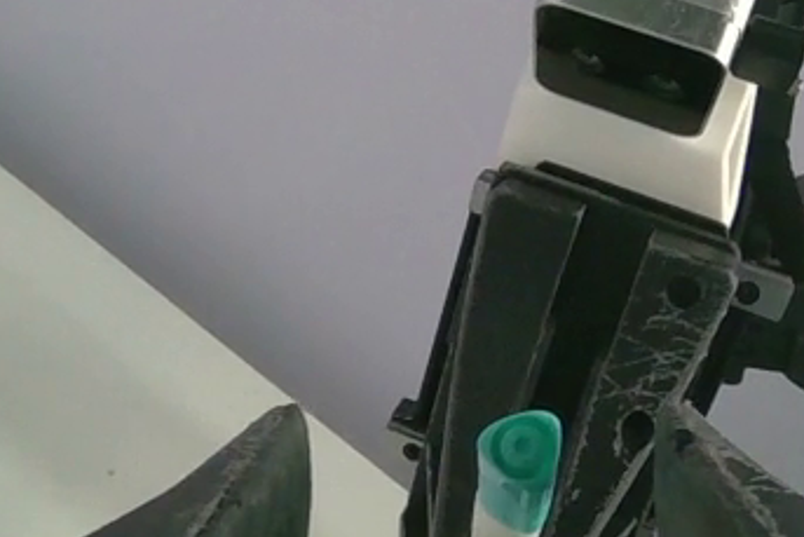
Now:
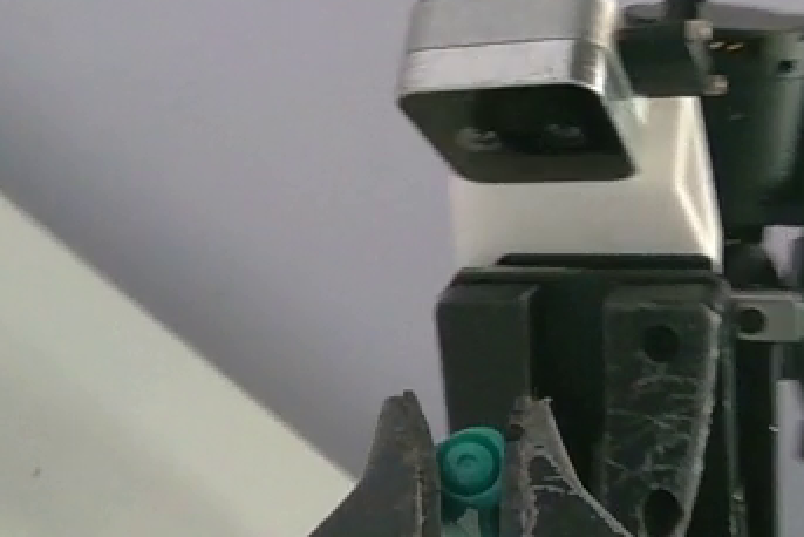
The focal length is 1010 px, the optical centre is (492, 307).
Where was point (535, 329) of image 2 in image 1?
moved
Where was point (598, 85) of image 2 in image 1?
moved
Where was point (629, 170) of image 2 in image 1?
moved
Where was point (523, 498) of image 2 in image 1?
on the gripper
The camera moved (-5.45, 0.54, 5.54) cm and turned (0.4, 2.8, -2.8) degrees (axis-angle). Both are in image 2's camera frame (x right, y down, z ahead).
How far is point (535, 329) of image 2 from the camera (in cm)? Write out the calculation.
Match in image 1: it moved, so can't triangulate
Depth ~ 21.9 cm
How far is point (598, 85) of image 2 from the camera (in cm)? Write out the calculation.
Match in image 1: it moved, so can't triangulate
Depth ~ 18.9 cm
